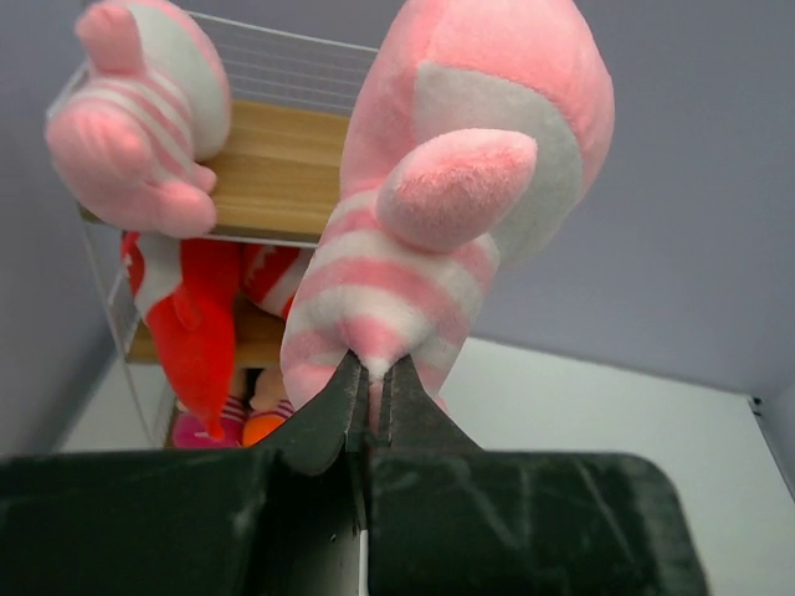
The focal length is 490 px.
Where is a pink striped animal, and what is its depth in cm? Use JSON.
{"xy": [460, 210], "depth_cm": 12.5}
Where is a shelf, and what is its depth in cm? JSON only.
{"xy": [280, 173], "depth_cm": 40.1}
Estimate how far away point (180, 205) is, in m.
0.29
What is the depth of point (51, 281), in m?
0.58
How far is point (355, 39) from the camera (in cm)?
52.7
